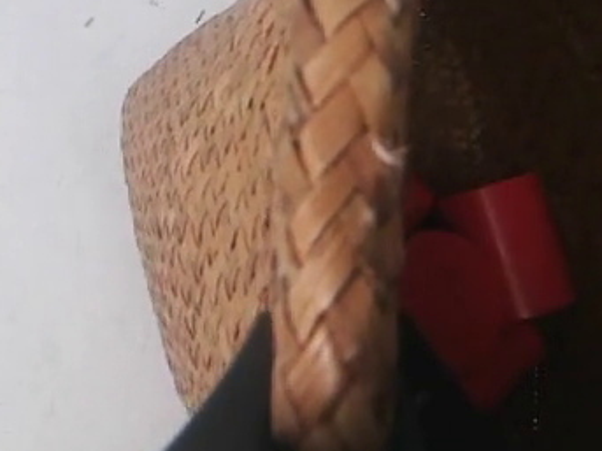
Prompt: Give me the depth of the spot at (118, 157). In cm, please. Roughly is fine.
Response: Looks like 38 cm.

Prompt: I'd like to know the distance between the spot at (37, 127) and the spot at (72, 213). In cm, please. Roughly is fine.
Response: About 4 cm, straight-line.

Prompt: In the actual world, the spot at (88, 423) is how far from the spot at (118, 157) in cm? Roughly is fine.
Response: It comes to 11 cm.

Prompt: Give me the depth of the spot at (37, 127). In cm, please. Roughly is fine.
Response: Close to 37 cm.

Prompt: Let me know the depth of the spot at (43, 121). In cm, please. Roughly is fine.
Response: I'd estimate 37 cm.

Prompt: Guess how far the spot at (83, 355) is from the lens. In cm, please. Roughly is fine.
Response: Its depth is about 35 cm.

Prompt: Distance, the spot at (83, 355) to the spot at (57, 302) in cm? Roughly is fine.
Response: Close to 2 cm.

